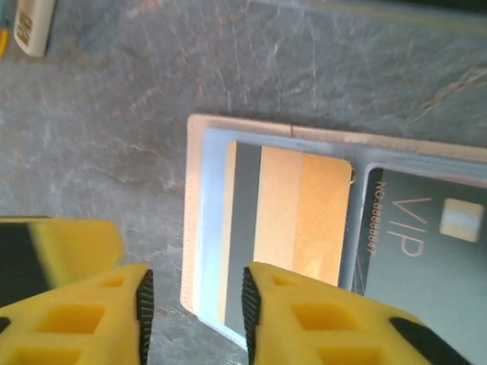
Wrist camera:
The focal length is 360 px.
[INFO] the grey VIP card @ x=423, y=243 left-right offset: 2.7 in right.
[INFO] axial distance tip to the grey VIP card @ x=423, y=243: 0.6 in.
